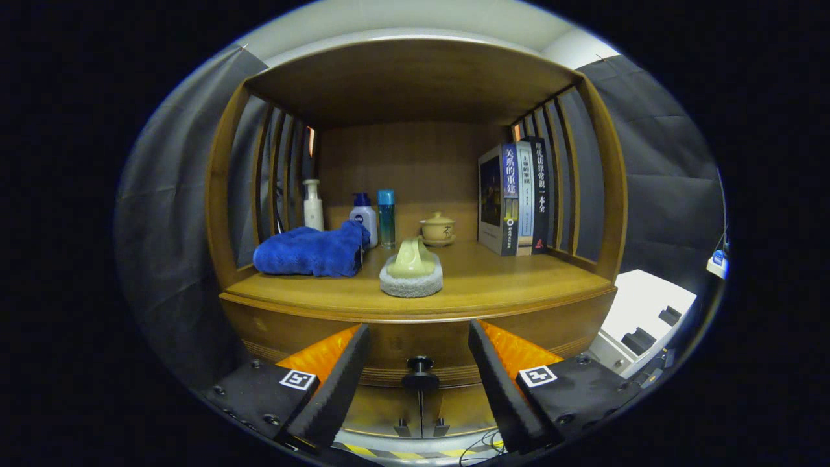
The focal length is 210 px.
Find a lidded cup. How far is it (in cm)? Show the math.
Pixel: (438, 229)
Edges: (420, 229), (454, 229)
Size in pixels = 454 - 420 = 34 px
True size: about 7.7 cm
Depth = focal length * true size / size in pixels = 210 * 7.7 / 34 = 47.6 cm
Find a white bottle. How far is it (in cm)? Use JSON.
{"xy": [313, 204], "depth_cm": 43.4}
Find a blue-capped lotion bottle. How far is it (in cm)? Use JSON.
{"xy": [364, 215], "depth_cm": 45.1}
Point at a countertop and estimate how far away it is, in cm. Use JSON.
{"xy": [511, 285], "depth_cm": 24.3}
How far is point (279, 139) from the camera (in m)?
0.300
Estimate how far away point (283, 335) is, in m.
0.188
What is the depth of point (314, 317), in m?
0.183
